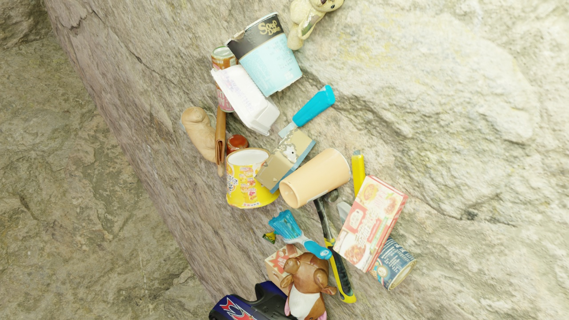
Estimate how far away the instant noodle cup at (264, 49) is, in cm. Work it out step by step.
Edges: (249, 25), (289, 85)
Physical span ≈ 13.1 cm
Apparent span = sqrt((289 - 249)^2 + (85 - 25)^2) = 72 px
Focal length ≈ 410 px
Distance = focal length * physical span / apparent span = 410 * 13.1 / 72 = 74.6 cm
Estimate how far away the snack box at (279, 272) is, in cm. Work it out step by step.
Edges: (293, 244), (277, 287)
Physical span ≈ 12.4 cm
Apparent span = sqrt((293 - 277)^2 + (287 - 244)^2) = 46 px
Distance = focal length * physical span / apparent span = 410 * 12.4 / 46 = 110.5 cm
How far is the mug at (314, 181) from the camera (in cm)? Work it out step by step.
Edges: (280, 195), (347, 160)
Physical span ≈ 14.0 cm
Apparent span = sqrt((347 - 280)^2 + (195 - 160)^2) = 76 px
Distance = focal length * physical span / apparent span = 410 * 14.0 / 76 = 75.5 cm
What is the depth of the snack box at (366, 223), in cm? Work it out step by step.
Edges: (388, 184), (349, 262)
Physical span ≈ 15.0 cm
Apparent span = sqrt((388 - 349)^2 + (262 - 184)^2) = 87 px
Distance = focal length * physical span / apparent span = 410 * 15.0 / 87 = 70.7 cm
